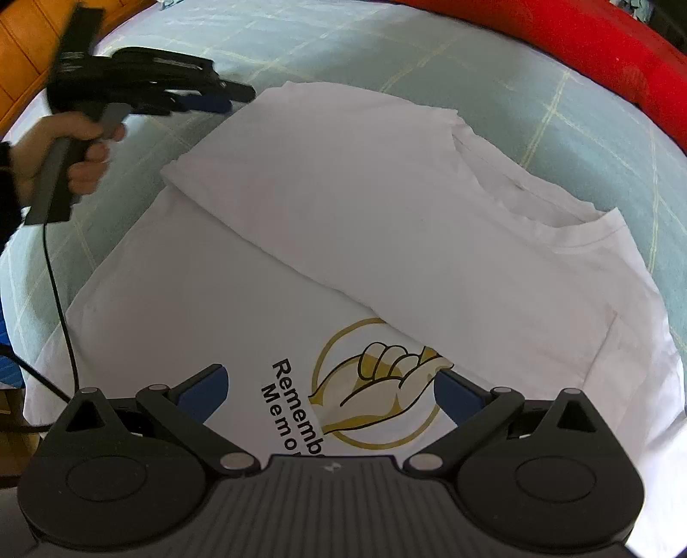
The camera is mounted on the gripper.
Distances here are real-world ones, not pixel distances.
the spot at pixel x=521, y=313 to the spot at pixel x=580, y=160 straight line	18.7 centimetres
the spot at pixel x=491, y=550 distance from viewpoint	3.1 centimetres
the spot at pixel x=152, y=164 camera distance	27.0 centimetres
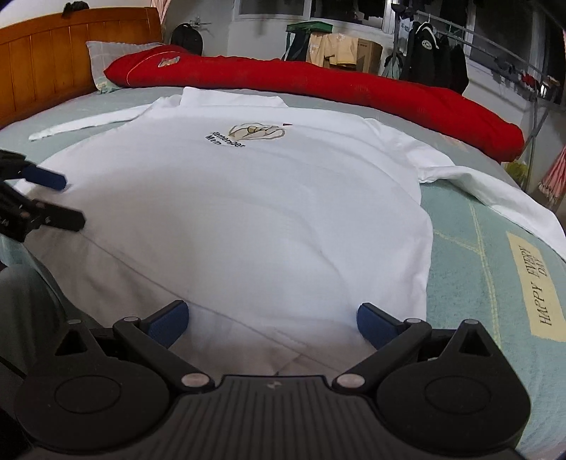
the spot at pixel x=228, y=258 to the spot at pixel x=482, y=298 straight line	19.5 centimetres
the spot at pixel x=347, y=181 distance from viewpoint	25.6 centimetres
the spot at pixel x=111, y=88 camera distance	92.3 centimetres
